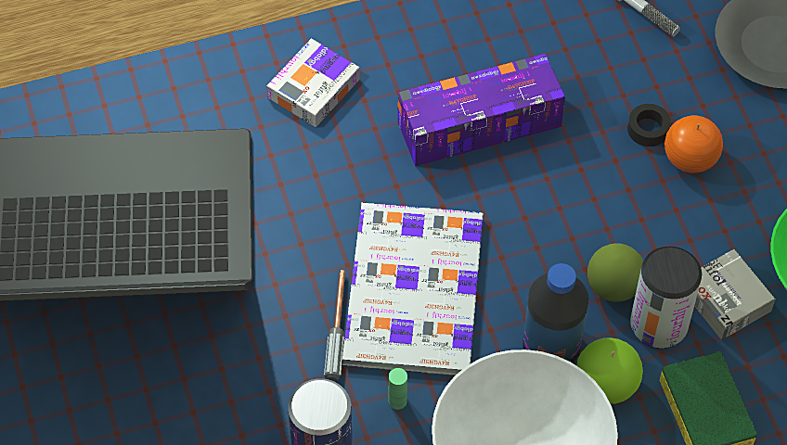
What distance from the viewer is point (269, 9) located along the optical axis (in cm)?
346.4

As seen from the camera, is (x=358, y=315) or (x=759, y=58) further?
(x=759, y=58)

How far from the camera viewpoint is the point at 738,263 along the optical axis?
7.472ft

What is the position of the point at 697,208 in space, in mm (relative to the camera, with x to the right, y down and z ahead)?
(359, -17, 2353)

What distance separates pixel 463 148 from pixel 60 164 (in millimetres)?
480

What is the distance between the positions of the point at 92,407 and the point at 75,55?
1.31 metres

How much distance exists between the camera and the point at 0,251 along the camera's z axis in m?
2.30

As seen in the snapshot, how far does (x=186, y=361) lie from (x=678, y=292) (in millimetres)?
556

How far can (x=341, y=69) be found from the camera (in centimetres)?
242.6

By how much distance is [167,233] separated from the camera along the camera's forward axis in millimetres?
2317

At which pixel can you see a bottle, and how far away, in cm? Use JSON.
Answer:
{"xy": [556, 313], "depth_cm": 214.2}

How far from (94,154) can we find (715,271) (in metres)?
0.74

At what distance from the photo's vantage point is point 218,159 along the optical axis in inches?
93.42

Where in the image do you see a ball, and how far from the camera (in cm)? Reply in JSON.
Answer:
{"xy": [614, 272], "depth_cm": 223.5}

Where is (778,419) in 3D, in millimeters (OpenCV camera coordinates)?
(426, 219, 2207)

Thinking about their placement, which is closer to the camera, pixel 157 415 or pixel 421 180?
pixel 157 415

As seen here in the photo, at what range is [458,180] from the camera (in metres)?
2.37

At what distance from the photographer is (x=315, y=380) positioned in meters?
2.10
